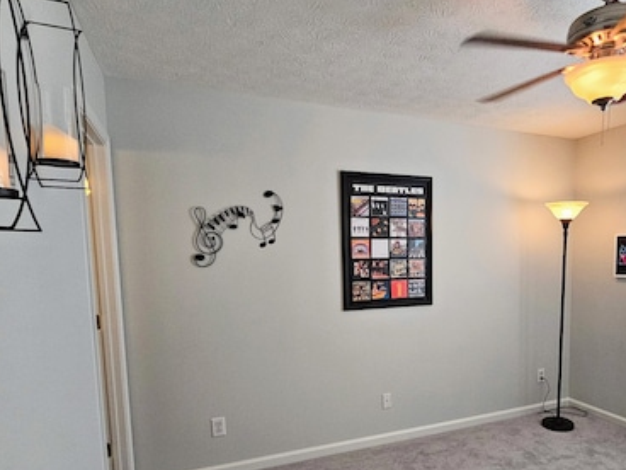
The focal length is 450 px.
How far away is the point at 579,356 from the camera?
355 cm

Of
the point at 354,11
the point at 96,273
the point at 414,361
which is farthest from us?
the point at 414,361

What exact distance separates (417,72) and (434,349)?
1.97m

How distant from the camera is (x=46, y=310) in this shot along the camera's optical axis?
137cm

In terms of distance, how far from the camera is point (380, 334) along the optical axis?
3191mm

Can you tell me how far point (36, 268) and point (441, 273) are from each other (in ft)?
8.74

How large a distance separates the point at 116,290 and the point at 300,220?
45.0 inches

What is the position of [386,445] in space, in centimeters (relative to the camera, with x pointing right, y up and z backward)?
(55, -156, -310)

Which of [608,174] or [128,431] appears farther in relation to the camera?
[608,174]

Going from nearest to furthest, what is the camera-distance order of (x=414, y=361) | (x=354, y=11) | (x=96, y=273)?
1. (x=354, y=11)
2. (x=96, y=273)
3. (x=414, y=361)

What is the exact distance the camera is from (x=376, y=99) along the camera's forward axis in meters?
3.01

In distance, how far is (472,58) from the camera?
91.5 inches

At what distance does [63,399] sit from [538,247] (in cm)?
347

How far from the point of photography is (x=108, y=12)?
84.5 inches

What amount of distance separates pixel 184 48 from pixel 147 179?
788mm

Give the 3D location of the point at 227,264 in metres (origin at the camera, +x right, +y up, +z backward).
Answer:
(-0.51, -0.21, -2.94)

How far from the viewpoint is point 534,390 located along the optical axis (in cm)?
356

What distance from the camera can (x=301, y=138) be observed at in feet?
10.2

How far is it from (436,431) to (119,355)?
2277 millimetres

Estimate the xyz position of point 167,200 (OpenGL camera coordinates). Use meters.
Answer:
(-0.82, 0.17, -2.88)

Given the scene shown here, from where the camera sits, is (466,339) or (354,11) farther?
(466,339)

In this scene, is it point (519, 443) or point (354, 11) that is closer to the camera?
point (354, 11)

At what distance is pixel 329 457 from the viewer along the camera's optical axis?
2.99m
